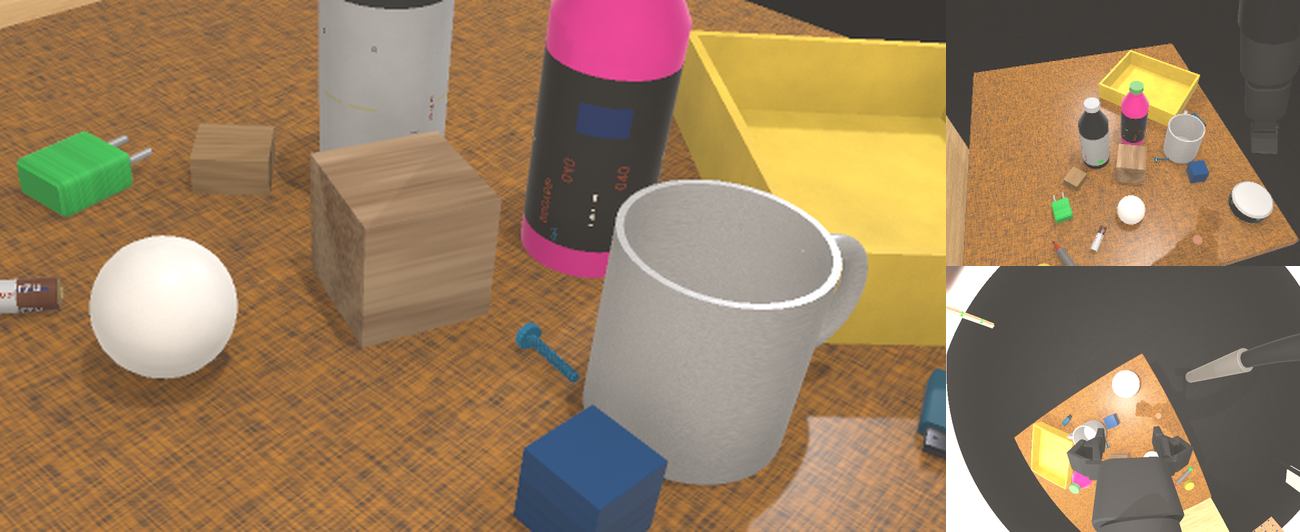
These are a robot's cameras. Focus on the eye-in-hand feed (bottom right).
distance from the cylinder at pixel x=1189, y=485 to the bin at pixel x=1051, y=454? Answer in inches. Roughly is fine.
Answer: Roughly 22 inches.
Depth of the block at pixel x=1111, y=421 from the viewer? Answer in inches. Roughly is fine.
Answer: Roughly 17 inches.
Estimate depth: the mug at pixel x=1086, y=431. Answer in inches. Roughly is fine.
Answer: Roughly 19 inches.
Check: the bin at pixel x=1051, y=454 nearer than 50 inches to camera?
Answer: Yep.
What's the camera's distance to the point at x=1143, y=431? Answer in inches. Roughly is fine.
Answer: Roughly 18 inches.
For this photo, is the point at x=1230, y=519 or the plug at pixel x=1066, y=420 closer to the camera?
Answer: The plug at pixel x=1066, y=420.
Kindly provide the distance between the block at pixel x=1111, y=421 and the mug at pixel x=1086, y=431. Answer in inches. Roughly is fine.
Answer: Roughly 5 inches.
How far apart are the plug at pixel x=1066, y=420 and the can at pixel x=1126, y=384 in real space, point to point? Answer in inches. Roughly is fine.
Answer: Roughly 10 inches.
